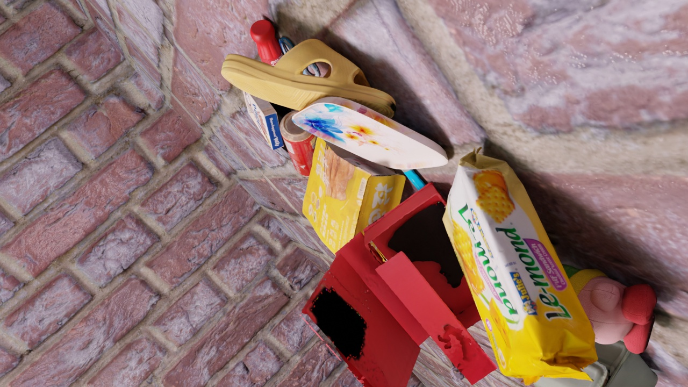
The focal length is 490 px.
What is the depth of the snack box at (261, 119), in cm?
96.5
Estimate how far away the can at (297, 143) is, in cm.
96.8
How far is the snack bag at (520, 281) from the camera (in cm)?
54.2
